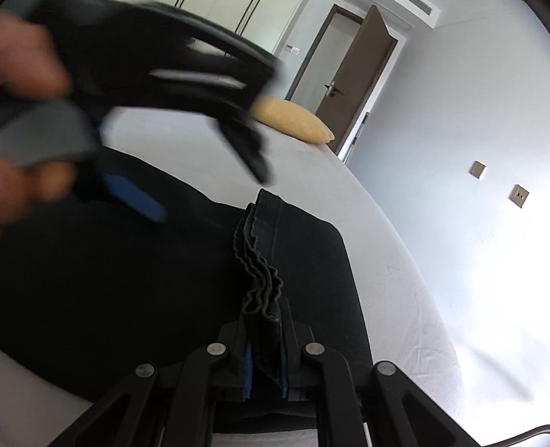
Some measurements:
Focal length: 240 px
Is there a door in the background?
Yes, there is.
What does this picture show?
A gripper reaches over dark folded fabric on a pale, bed-like surface in a room with white walls and a door in the background.
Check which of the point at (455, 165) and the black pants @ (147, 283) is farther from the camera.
point at (455, 165)
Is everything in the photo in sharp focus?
No, the dark object and fingers at the upper left are blurry, while the fabric in the middle is fairly sharp.
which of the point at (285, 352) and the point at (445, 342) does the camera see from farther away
point at (445, 342)
